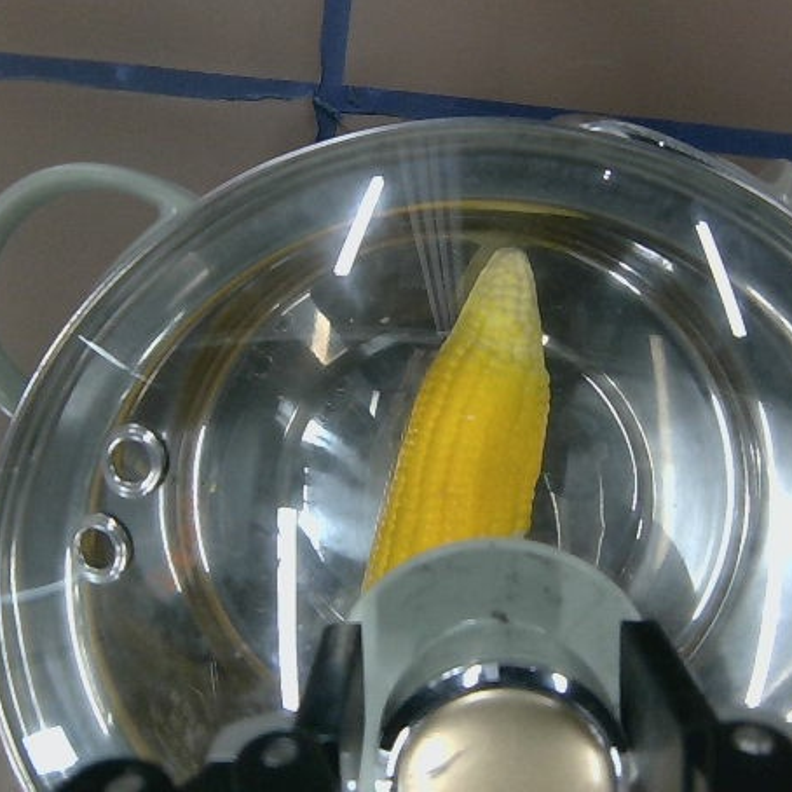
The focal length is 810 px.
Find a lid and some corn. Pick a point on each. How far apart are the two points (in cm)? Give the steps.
Lid: pixel (752, 464), depth ≈ 25.4 cm
Corn: pixel (470, 456), depth ≈ 23.6 cm
Difference in the image plane ≈ 8.9 cm
Depth difference = 25.4 - 23.6 = 1.8 cm
Total distance = √(difference in the image plane² + depth difference²) = √(8.9² + 1.8²) = 9.1 cm
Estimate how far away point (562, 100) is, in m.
0.307
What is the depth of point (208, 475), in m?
0.237
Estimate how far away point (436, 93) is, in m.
0.306
